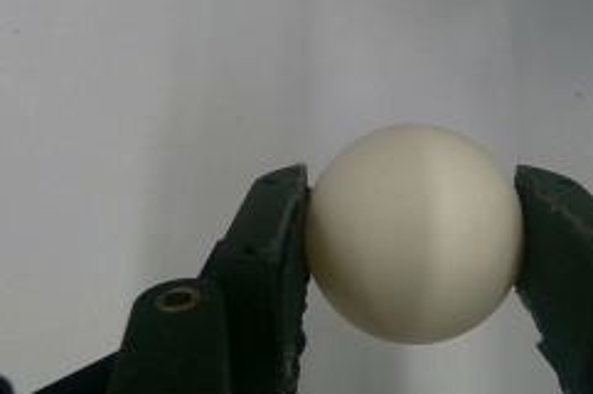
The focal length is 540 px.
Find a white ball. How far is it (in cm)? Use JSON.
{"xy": [412, 210], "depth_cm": 7.6}
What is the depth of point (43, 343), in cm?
21.6
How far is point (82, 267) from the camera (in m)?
0.22
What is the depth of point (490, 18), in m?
0.22
